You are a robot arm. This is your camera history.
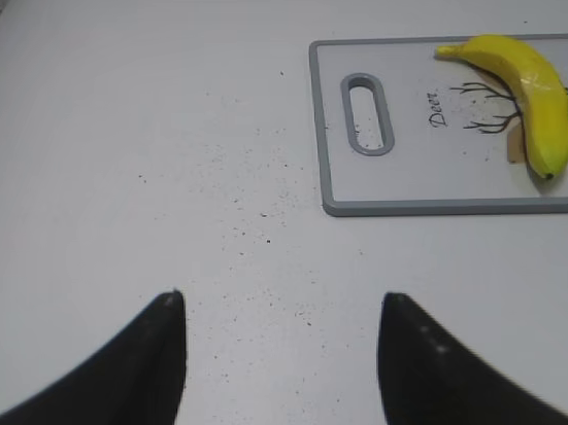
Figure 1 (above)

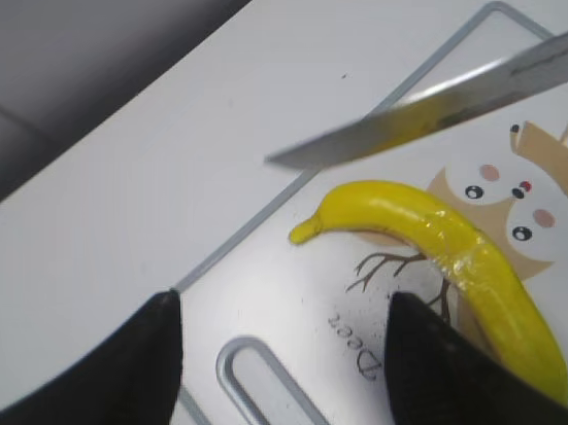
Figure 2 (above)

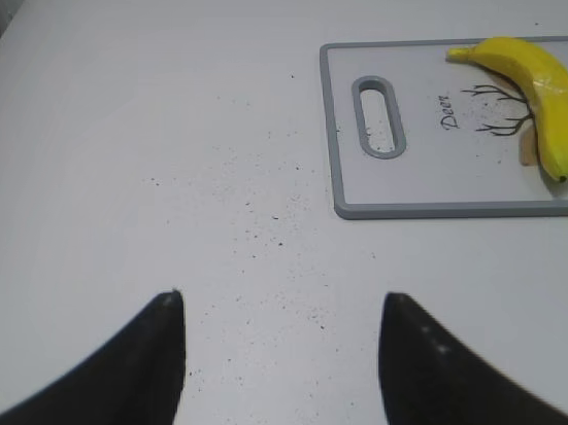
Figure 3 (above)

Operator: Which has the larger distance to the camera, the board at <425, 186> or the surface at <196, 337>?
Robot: the board at <425, 186>
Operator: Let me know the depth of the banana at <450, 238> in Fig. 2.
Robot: roughly 30.3 cm
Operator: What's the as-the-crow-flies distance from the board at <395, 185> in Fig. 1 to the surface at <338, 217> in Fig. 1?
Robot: roughly 5.6 cm
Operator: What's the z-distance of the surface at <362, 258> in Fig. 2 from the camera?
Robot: roughly 34.1 cm
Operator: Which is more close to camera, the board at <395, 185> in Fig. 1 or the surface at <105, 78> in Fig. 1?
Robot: the board at <395, 185> in Fig. 1
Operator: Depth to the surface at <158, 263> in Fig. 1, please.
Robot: roughly 38.0 cm
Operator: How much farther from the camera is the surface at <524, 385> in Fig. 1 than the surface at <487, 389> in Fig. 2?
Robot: 24.9 cm
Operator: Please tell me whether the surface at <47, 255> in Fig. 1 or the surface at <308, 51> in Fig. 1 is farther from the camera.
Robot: the surface at <308, 51> in Fig. 1
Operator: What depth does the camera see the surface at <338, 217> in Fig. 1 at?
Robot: roughly 40.5 cm
